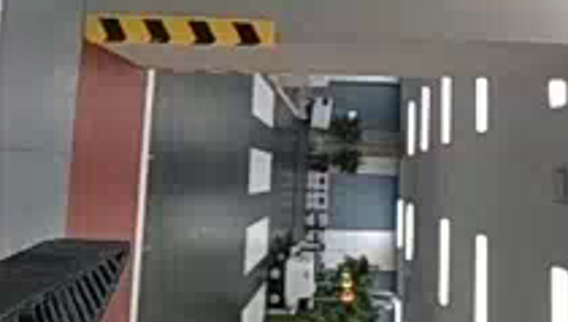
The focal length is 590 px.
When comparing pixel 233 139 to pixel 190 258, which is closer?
pixel 190 258

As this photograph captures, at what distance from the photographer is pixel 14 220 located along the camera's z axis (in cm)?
210.0

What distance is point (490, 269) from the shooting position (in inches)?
247.57

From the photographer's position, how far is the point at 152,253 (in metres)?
3.683

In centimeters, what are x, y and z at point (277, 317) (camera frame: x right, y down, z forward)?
(-7.6, 230.6, 906.6)

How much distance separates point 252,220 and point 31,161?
5443 mm

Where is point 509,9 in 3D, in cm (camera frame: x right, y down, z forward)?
(92.2, -61.5, 227.9)

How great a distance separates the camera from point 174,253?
13.574ft

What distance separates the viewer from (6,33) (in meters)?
1.951

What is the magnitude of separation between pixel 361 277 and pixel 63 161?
28.910 feet

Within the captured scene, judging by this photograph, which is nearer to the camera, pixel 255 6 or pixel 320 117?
pixel 255 6

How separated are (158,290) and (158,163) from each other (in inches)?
31.26

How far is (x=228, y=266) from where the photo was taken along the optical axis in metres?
6.073

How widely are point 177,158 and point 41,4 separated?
2.039 metres

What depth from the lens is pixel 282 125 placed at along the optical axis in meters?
9.836

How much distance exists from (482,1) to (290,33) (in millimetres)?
799

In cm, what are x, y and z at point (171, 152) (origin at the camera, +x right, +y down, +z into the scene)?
(-72.8, -6.2, 395.1)

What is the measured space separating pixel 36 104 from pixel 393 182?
10004mm

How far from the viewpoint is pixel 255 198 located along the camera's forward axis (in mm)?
7609

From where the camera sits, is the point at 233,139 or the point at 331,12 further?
the point at 233,139

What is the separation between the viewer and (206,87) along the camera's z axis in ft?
15.782

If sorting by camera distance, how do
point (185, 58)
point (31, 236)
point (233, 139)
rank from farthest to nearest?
point (233, 139) > point (185, 58) > point (31, 236)

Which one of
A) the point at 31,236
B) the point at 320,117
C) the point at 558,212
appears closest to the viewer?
the point at 31,236
